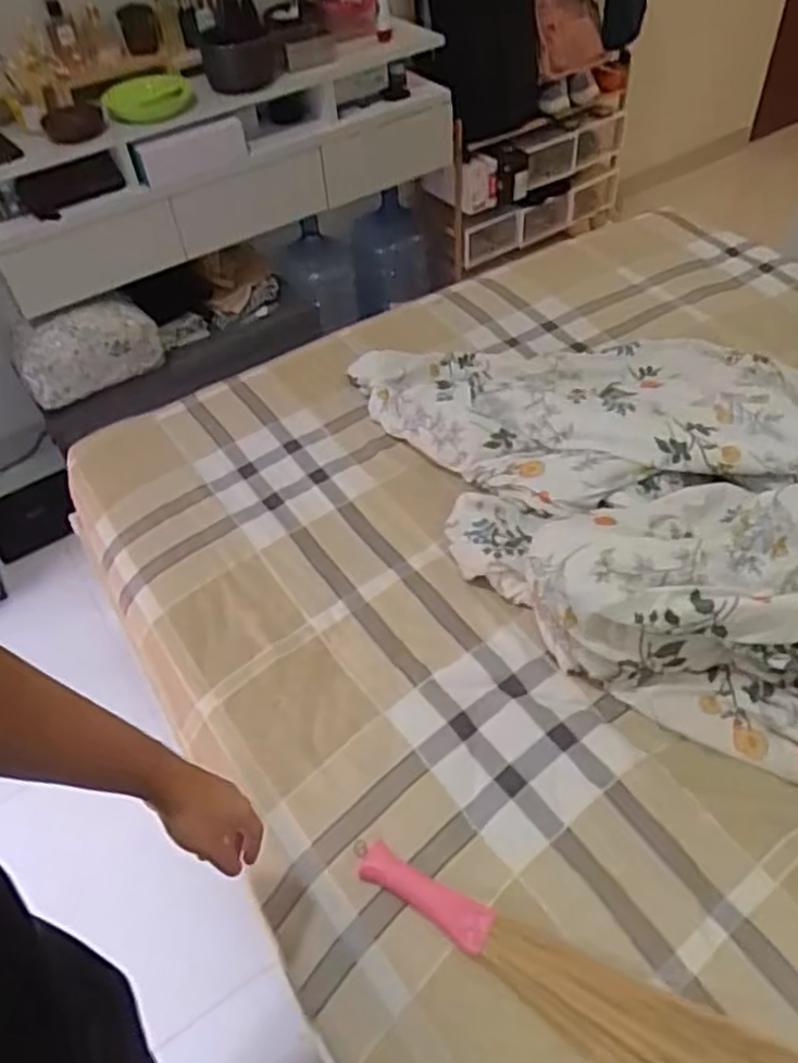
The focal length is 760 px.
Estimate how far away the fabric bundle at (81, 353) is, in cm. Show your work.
Endpoints: (20, 377), (152, 320)
Physical size ≈ 33.0 cm
Size in pixels = sqrt((152 - 20)^2 + (377 - 320)^2) = 144 px
Depth = focal length * physical size / size in pixels = 760 * 33.0 / 144 = 174.2 cm
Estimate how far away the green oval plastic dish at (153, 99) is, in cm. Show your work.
Endpoints: (103, 109), (193, 90)
Physical size ≈ 19.1 cm
Size in pixels = sqrt((193 - 103)^2 + (109 - 90)^2) = 92 px
Depth = focal length * physical size / size in pixels = 760 * 19.1 / 92 = 157.8 cm
